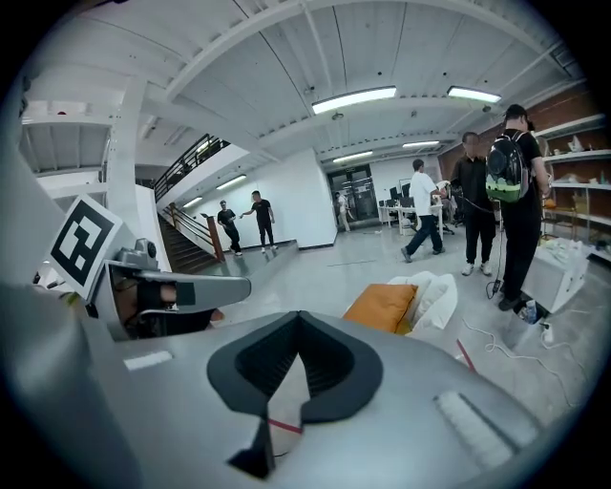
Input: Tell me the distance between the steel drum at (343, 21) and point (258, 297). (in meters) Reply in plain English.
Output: No steel drum in view, so I can't say.
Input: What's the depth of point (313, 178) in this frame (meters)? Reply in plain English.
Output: Close to 3.82 m.
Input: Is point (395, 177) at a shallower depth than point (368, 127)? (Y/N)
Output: N
